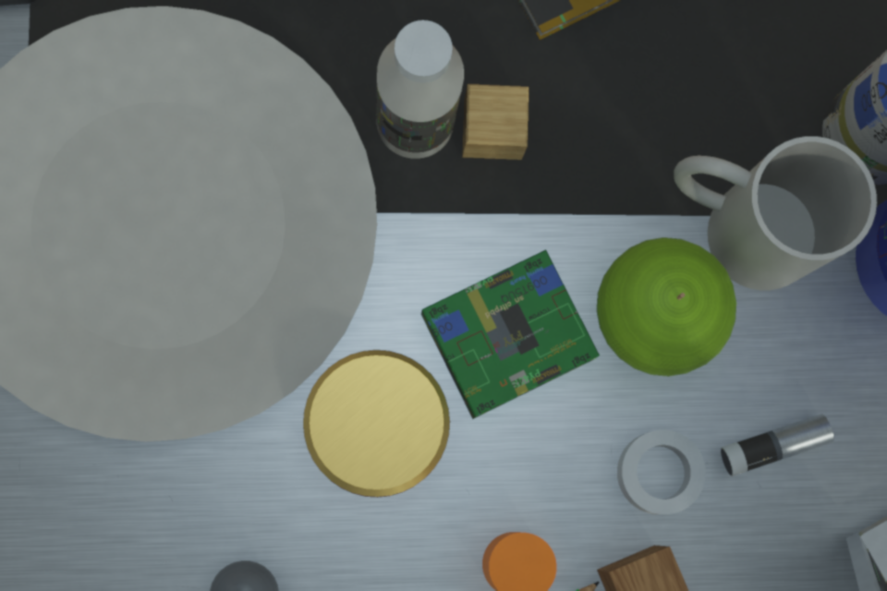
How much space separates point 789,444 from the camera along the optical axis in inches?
35.71

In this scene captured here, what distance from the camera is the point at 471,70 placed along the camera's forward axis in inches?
37.38

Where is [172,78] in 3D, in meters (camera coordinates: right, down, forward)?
(-0.165, -0.132, 0.931)

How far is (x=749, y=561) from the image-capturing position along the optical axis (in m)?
0.914

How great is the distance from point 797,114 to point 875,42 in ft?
0.230

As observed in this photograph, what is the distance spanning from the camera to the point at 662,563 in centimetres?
86.3

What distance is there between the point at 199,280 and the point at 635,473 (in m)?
0.284

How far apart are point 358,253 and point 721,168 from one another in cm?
21.9

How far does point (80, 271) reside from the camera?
91.6cm

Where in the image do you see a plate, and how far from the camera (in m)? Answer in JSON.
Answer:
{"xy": [174, 223], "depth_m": 0.923}

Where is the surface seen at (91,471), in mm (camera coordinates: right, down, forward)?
(-208, 104, 903)

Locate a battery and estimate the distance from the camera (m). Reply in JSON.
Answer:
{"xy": [777, 444], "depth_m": 0.907}

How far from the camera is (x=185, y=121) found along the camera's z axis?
3.058ft

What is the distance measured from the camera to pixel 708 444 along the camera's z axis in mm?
923

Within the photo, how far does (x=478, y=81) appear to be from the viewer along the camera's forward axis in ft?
3.112

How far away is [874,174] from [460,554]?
0.338m
